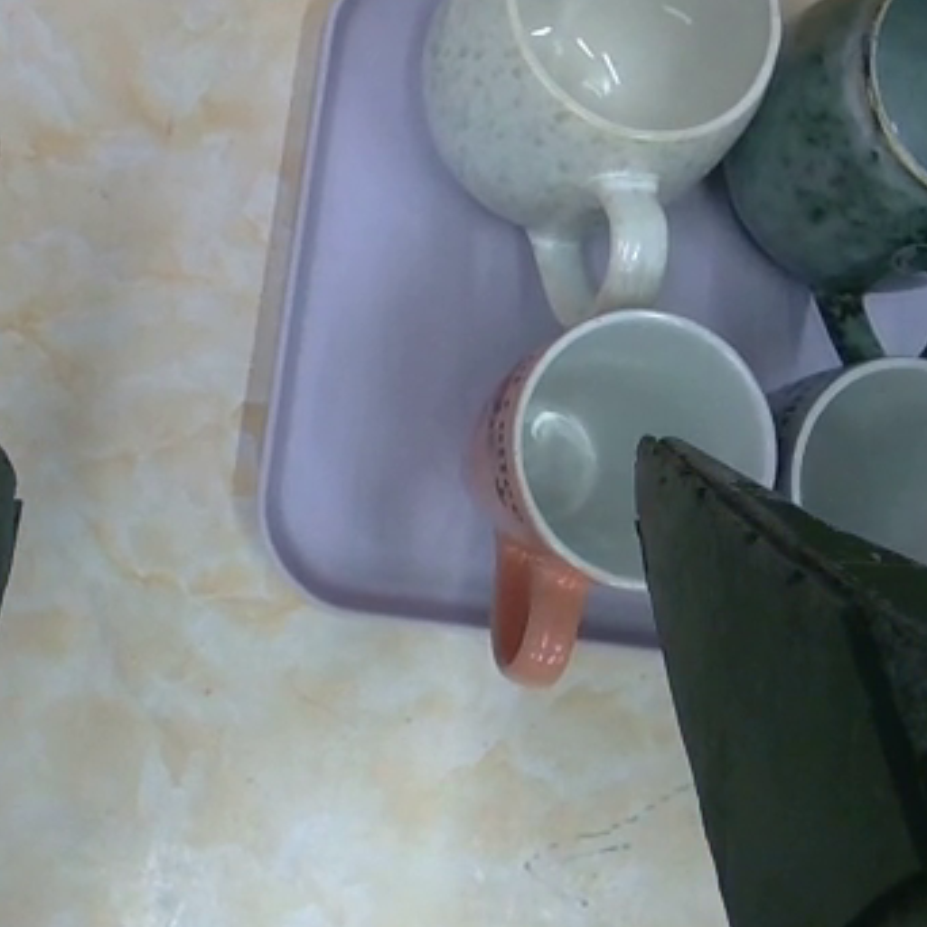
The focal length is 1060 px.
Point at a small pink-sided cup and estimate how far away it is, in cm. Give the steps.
Pixel: (635, 375)
Opposite edges: (496, 560), (727, 346)
Size in the image = √((727 - 496)² + (560 - 346)²) = 315 px
True size ≈ 8.7 cm
Depth = focal length · true size / size in the image = 1060 · 8.7 / 315 = 29.3 cm
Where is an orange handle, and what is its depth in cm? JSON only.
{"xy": [538, 592], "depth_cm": 26.9}
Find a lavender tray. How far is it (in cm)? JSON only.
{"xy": [410, 307], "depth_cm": 34.9}
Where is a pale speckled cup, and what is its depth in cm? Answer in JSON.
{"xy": [597, 58], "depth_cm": 35.8}
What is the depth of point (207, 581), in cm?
32.8
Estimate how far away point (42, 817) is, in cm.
31.0
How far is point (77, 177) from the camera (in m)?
0.343
